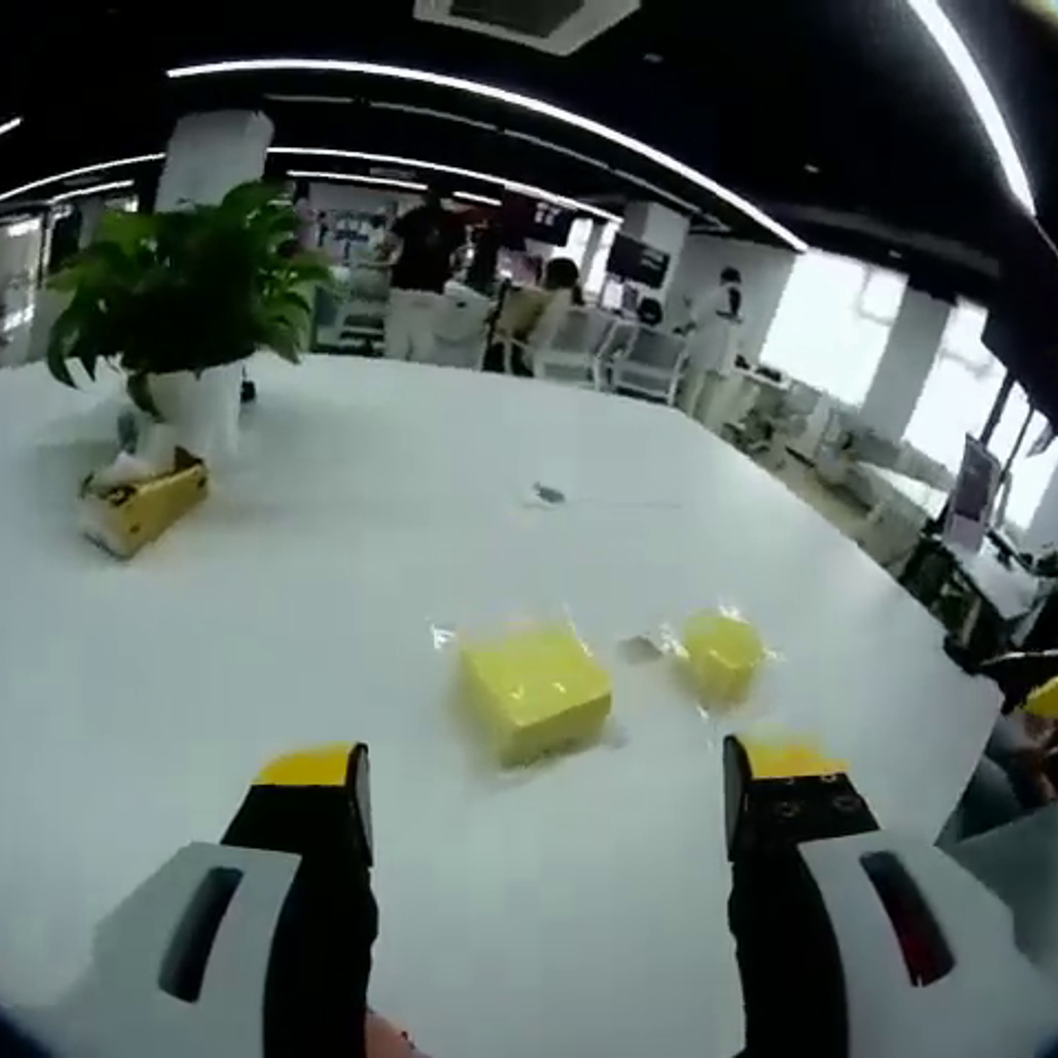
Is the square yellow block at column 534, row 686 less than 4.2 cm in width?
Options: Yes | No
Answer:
No
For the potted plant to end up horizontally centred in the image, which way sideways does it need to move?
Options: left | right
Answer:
right
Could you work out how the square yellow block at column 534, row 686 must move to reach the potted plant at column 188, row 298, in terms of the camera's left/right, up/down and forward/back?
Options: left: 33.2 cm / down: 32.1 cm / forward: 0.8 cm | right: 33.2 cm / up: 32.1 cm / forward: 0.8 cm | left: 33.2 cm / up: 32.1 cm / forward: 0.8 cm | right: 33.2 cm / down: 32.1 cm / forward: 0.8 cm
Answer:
left: 33.2 cm / up: 32.1 cm / forward: 0.8 cm
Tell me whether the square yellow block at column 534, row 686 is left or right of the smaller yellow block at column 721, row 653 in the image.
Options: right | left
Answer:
left
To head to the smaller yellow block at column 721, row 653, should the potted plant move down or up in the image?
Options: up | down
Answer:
down
